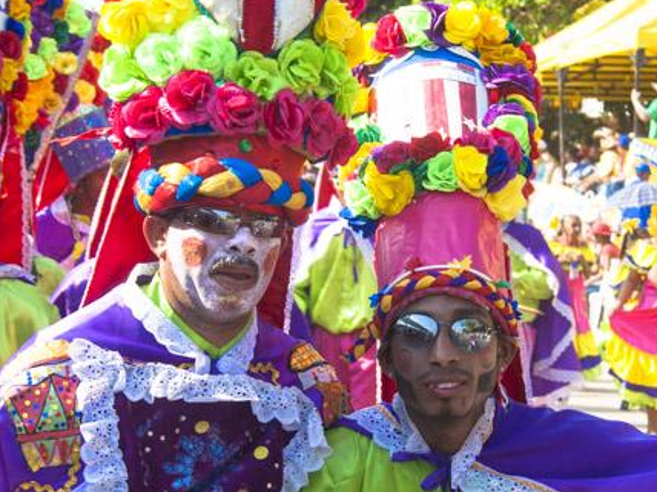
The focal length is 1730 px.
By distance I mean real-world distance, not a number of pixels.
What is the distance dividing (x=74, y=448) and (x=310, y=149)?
0.86 m

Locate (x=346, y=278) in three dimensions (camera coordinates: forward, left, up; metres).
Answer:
(7.16, -0.07, -0.13)

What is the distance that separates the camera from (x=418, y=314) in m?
3.83

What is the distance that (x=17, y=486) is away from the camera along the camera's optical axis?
3496 millimetres

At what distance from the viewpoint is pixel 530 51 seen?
22.2ft

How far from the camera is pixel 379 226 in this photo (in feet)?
19.3

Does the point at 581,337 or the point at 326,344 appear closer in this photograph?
the point at 326,344

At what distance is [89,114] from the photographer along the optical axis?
8.93 m

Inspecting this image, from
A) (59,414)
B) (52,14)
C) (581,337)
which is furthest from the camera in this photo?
(581,337)

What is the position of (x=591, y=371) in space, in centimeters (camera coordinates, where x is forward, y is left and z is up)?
(1360, -209, -100)

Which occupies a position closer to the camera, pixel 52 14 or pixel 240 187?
pixel 240 187

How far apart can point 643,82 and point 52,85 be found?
2415cm

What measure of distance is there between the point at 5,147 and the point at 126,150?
206 centimetres

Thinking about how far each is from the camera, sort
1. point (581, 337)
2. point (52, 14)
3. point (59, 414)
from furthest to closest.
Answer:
point (581, 337), point (52, 14), point (59, 414)

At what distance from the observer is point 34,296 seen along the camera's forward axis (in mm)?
5520

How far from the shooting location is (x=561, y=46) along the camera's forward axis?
2374cm

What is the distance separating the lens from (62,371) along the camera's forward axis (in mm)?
3575

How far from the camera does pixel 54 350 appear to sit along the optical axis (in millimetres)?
3623

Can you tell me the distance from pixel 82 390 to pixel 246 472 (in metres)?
0.39

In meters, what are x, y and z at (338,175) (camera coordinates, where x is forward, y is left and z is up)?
(6.37, -0.04, 0.26)

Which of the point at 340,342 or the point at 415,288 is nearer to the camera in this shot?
the point at 415,288

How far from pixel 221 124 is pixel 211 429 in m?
0.65

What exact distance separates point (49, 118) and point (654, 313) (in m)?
7.26
